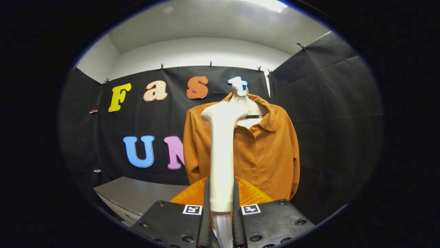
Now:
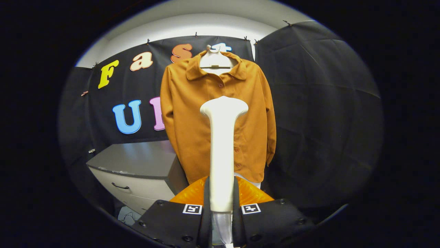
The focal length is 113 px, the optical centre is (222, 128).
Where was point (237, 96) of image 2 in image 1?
[267, 150]
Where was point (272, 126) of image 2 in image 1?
[297, 173]
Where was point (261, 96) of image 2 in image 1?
[289, 146]
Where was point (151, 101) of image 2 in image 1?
[165, 139]
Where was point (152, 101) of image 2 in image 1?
[166, 139]
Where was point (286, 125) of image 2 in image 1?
[305, 164]
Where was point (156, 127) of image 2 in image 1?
[170, 166]
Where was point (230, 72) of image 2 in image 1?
[261, 124]
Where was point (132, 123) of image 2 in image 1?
[144, 158]
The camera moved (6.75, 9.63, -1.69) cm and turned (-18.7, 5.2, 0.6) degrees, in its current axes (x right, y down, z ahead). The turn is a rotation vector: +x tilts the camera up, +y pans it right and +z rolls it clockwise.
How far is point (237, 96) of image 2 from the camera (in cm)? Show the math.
Same point in image 1: (267, 150)
Lens distortion: too large to triangulate
Estimated depth ≈ 39.9 cm
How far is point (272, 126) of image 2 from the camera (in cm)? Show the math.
Same point in image 1: (297, 173)
Lens distortion: too large to triangulate
Estimated depth ≈ 47.2 cm
